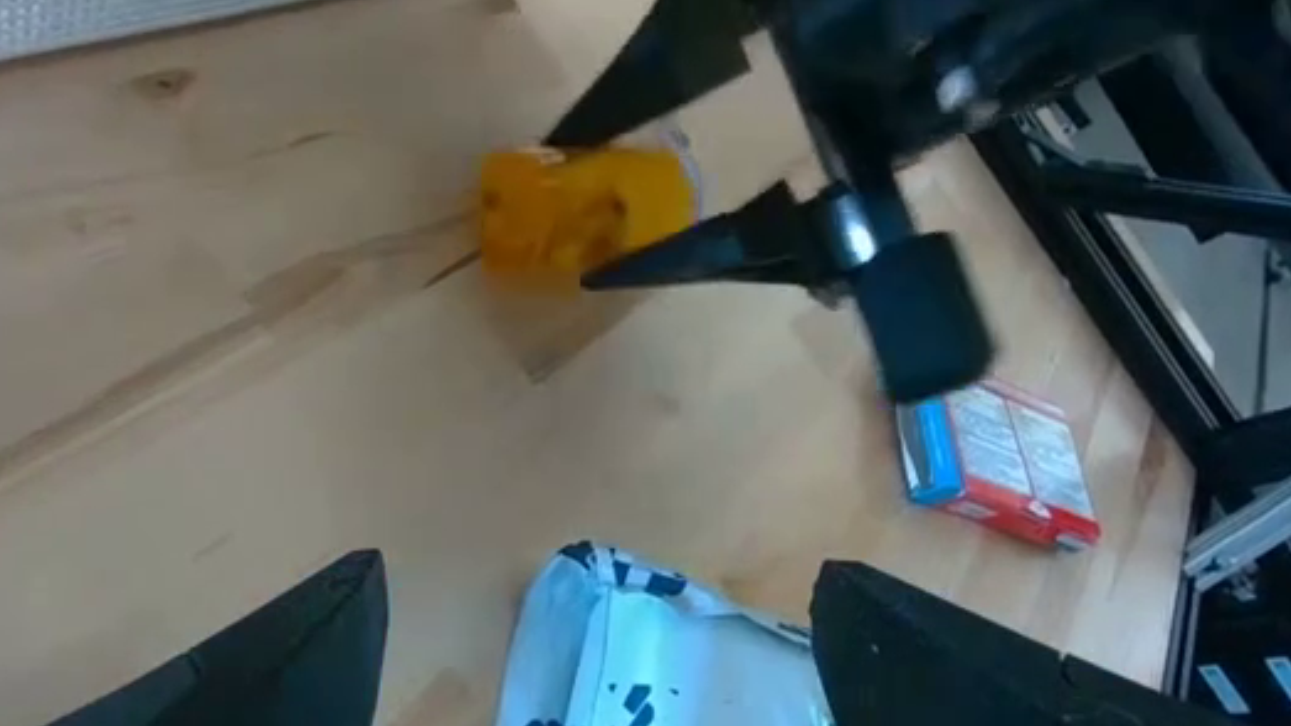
grip width for the bottle at x=571, y=206 (cm) = 3.6
the bottle at x=571, y=206 max extent (cm) = 7.0
depth to the bottle at x=571, y=206 (cm) = 24.3
